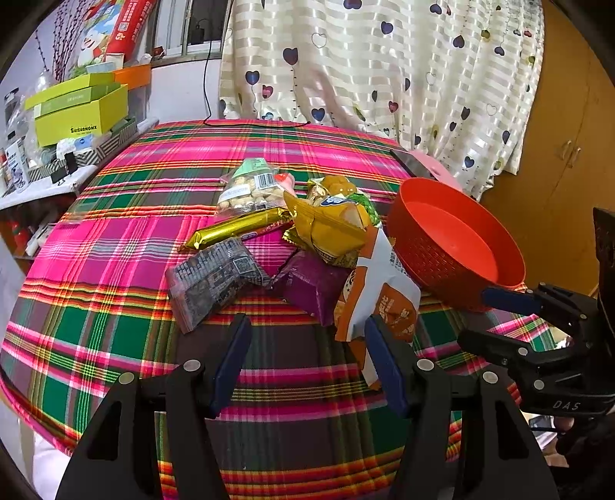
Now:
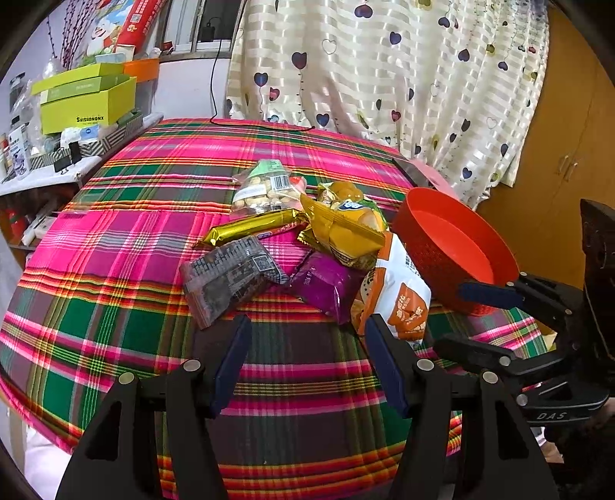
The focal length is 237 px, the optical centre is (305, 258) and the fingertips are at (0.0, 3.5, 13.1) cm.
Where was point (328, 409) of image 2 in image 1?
[313, 415]
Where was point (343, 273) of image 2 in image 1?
[327, 272]
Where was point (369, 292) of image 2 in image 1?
[350, 293]
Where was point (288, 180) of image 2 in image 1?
[272, 178]
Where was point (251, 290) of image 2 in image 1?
[232, 294]
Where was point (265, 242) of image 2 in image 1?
[251, 243]
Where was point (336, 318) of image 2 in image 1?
[320, 320]
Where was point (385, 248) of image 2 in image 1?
[368, 244]
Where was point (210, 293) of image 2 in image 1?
[192, 297]
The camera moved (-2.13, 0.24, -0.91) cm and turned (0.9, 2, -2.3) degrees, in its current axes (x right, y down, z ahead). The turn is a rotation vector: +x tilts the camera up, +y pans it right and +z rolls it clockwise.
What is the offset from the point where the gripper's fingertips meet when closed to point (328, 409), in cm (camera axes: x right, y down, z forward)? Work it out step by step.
Match in image 1: (313, 415)
Lens distortion: too large to triangulate
Depth by eye ~ 14.4 cm
Right of the camera ~ 1.6 cm
Down from the camera ~ 10.8 cm
From the fingertips = (right, down, depth) - fingertips = (1.6, 10.8, 14.4) - (0.0, 3.5, 13.1) = (1.6, 7.3, 1.3) cm
Would the fingertips close on that exact spot? no
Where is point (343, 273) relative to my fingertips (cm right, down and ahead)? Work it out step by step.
Match in image 1: (327, 272)
Lens distortion: small
Without the rotation = (327, 272) rotated by (-0.9, -2, 2.3) degrees = (318, 276)
Shift in x = 318 - 343 = -25 px
Pixels from centre = 318 - 305 = 13 px
Depth = (focal length * move right - pixels from centre * move ahead) / shift = (237 * (-2.13) - 13 * (-0.91)) / (-25) = (-504.81 - (-11.83)) / (-25) = -492.98 / (-25) = 19.7 cm
Right of the camera = (x - centre x) * depth / focal length = (343 - 305) * 19.7 / 237 = 3.2 cm
Down from the camera = (y - centre y) * depth / focal length = (273 - 258) * 19.7 / 237 = 1.2 cm
From the fingertips = (right, down, depth) - fingertips = (3.2, 1.2, 19.7) - (0.0, 3.5, 13.1) = (3.2, -2.3, 6.6) cm
Would the fingertips close on that exact spot? no
